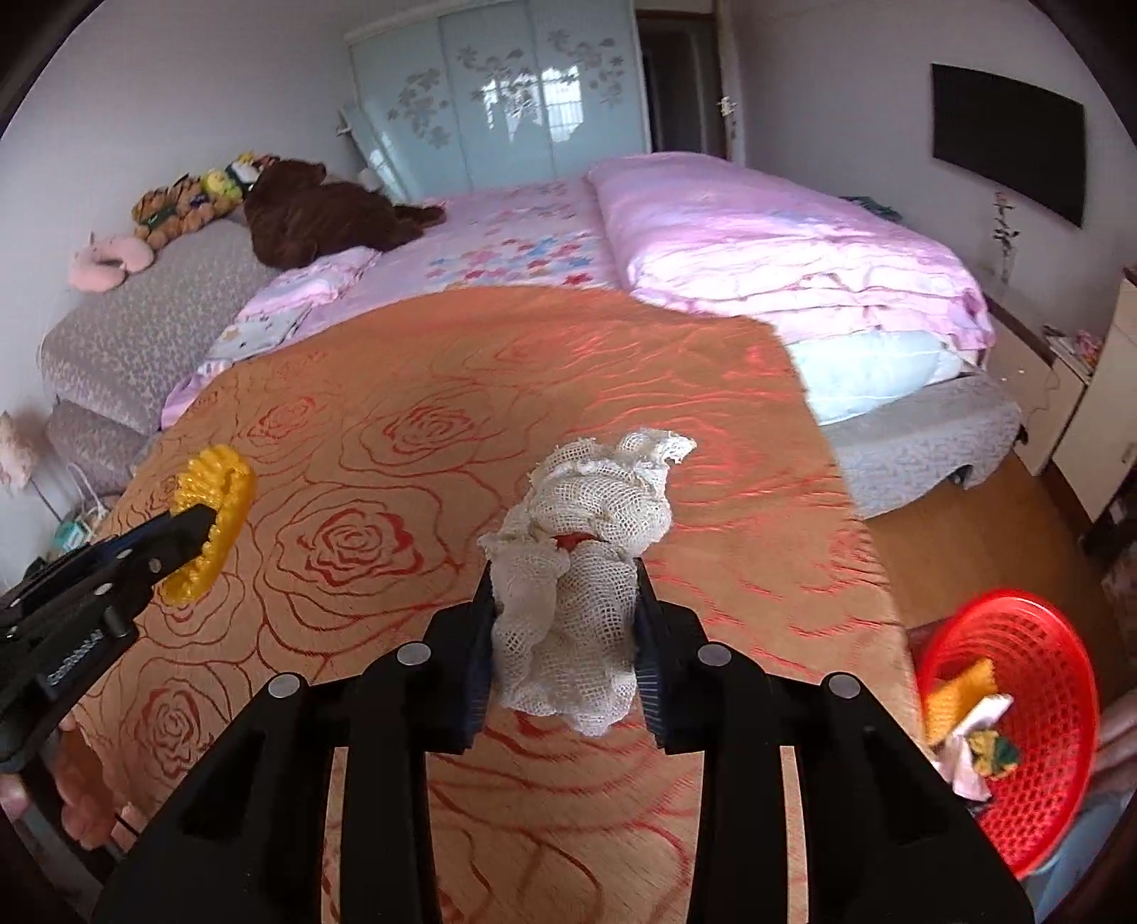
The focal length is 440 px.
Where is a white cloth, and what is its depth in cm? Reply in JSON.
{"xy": [566, 608], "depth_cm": 9.4}
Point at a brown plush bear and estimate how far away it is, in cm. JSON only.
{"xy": [302, 219], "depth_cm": 111.1}
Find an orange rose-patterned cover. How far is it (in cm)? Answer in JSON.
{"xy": [392, 438], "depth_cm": 27.1}
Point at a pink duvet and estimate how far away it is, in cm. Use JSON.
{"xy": [704, 232], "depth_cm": 61.1}
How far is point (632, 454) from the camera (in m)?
0.122
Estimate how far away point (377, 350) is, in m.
0.373
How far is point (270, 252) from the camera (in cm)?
109.9
